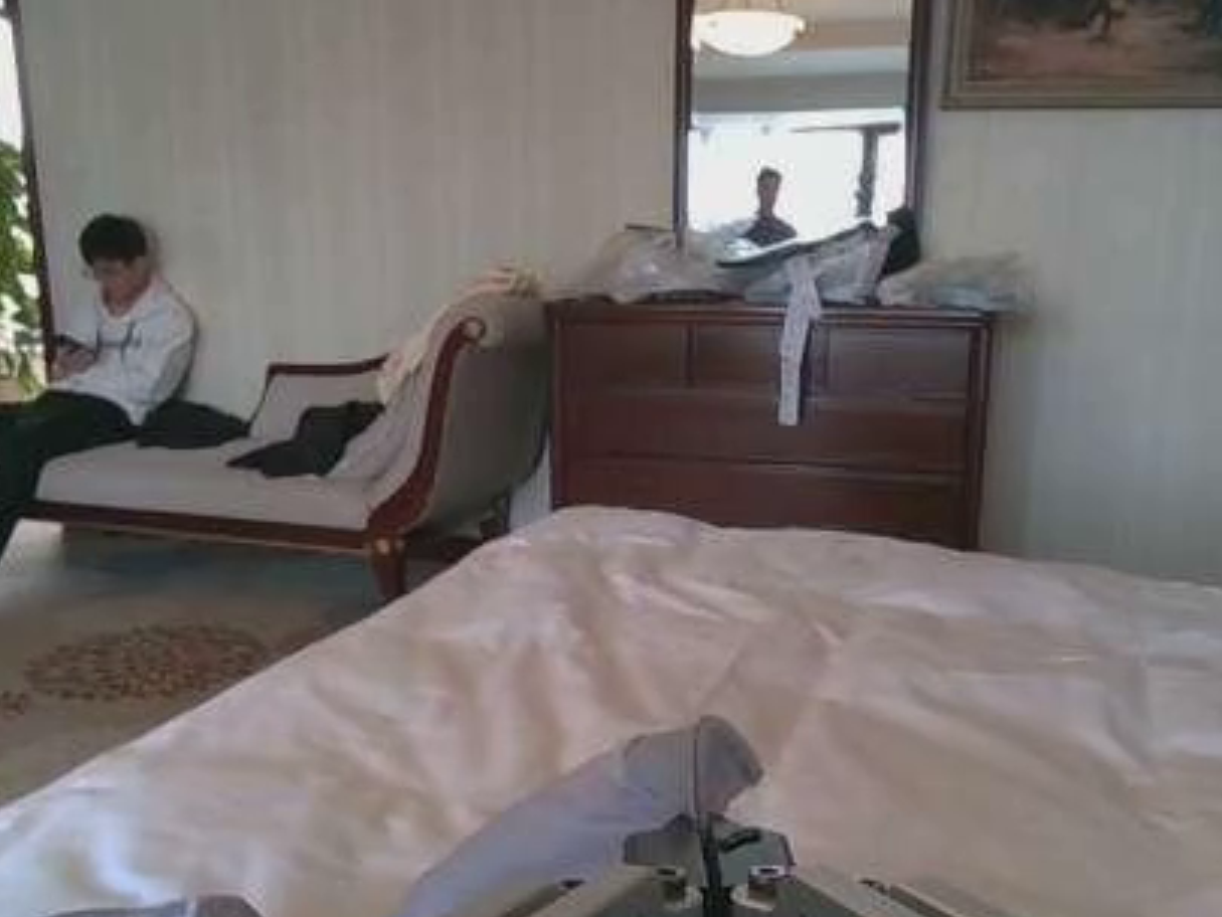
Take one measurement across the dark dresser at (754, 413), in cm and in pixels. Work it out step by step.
True size: about 113.6 cm
Edges: (556, 398), (983, 431)
Apparent size = sqrt((983 - 556)^2 + (431 - 398)^2) = 428 px
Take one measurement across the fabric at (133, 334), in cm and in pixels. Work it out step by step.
True size: about 45.0 cm
Edges: (104, 396), (159, 281)
Apparent size = sqrt((159 - 104)^2 + (396 - 281)^2) = 127 px
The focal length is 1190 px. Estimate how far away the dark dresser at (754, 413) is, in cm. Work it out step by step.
Distance = focal length * true size / apparent size = 1190 * 113.6 / 428 = 315.9 cm
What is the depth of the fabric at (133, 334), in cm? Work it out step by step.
Distance = focal length * true size / apparent size = 1190 * 45.0 / 127 = 421.7 cm
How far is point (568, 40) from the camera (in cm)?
351.7
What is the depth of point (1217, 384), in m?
3.192
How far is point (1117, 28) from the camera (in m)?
3.049
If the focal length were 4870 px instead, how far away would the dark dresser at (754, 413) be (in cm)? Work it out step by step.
Distance = focal length * true size / apparent size = 4870 * 113.6 / 428 = 1292.6 cm
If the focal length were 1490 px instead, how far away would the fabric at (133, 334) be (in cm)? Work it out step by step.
Distance = focal length * true size / apparent size = 1490 * 45.0 / 127 = 528.0 cm
